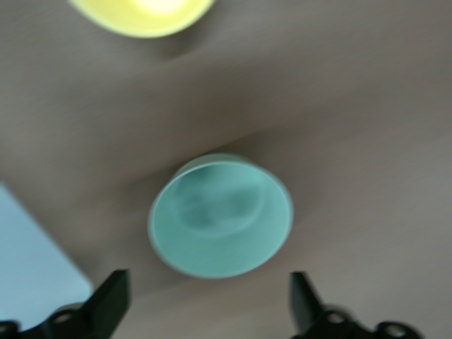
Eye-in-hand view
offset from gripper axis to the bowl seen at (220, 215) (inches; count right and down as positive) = 0.1, -0.3
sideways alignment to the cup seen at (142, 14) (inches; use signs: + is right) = -1.9
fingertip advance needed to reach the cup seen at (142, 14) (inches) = 1.4
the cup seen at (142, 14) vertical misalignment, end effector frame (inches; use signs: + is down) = -6.6
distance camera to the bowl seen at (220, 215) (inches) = 11.2
